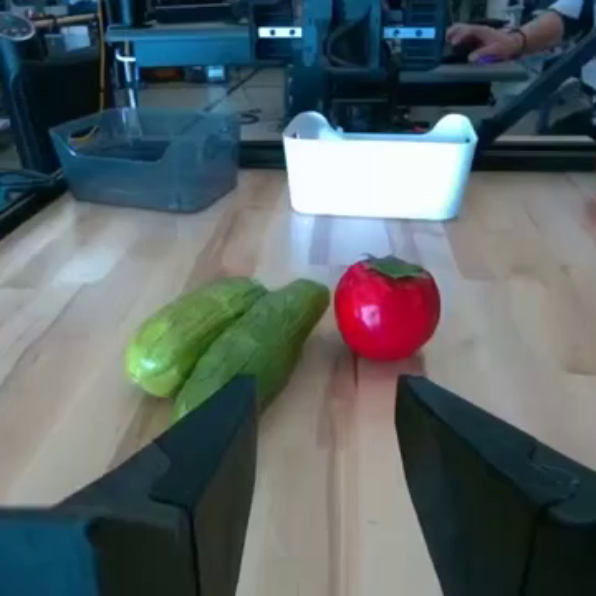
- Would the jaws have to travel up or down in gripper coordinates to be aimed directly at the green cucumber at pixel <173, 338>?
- The gripper should go down.
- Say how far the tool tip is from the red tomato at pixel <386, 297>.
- Distance is 0.219 m.
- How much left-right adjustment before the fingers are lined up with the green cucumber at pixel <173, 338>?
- From here, 0.073 m to the left.
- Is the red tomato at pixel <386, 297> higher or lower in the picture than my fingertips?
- The red tomato at pixel <386, 297> is higher in the picture.
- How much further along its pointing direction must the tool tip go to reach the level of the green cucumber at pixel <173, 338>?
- It's 0.192 m.
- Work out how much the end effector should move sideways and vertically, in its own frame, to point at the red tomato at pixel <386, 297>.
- You'd move 0.053 m to the right and 0.051 m down.
